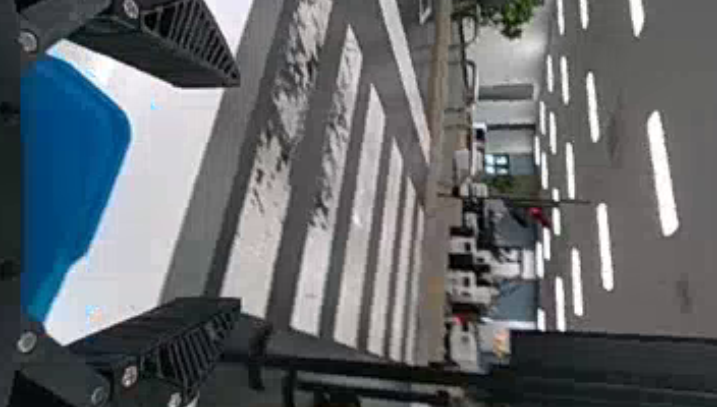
What's the depth to pixel (443, 55)?
a: 3.85 m
b: 7.54 m
c: 1.97 m
=> b
State how much farther from the camera pixel (369, 145) is than pixel (104, 289).
a: 1.98 m
b: 3.48 m
=> b
Report the point-to-point distance between pixel (369, 145) and pixel (104, 289).
a: 7.44 m
b: 3.55 m
=> b
